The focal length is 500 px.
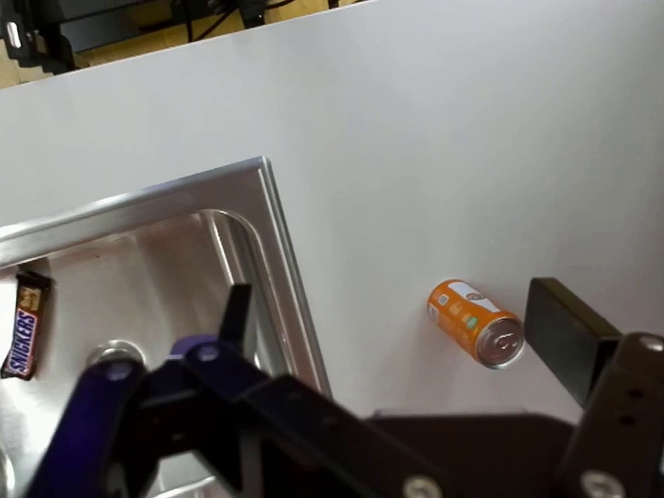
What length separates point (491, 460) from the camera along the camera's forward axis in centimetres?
8.6

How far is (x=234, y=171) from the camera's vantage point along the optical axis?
47.4 centimetres

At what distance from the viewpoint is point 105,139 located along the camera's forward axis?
440 mm

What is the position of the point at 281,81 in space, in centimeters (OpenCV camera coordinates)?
(-4.7, -15.6, 46.6)

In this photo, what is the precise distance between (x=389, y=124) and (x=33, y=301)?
431mm

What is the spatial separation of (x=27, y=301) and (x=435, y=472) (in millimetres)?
588

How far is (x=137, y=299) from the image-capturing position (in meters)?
0.597

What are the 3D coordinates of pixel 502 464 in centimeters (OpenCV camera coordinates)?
(2.8, 3.5, 8.5)

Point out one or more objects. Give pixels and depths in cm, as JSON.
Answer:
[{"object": "can", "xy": [470, 317], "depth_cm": 50.0}]

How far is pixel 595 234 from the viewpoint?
60.7 centimetres

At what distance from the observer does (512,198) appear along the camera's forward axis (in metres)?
0.564

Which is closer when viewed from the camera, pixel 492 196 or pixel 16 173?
pixel 16 173

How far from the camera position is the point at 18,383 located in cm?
58.6

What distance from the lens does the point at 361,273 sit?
544 millimetres

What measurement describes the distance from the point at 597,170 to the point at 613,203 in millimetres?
47

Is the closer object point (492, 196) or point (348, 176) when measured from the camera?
point (348, 176)

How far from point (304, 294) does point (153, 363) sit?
24.0 cm

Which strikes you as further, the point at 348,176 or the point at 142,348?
the point at 142,348
